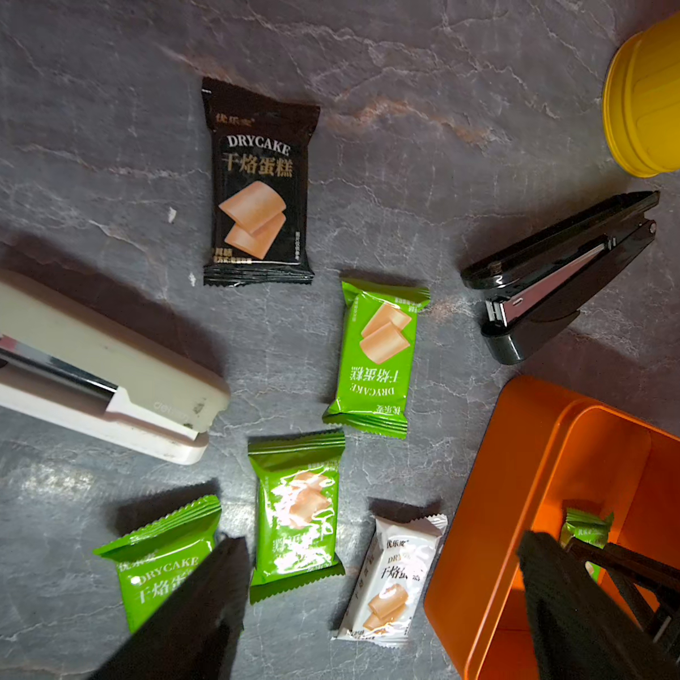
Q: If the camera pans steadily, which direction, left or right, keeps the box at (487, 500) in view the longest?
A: right
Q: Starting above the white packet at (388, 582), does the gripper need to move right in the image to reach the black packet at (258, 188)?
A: no
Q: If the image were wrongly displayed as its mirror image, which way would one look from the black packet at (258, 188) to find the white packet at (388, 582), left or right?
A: left
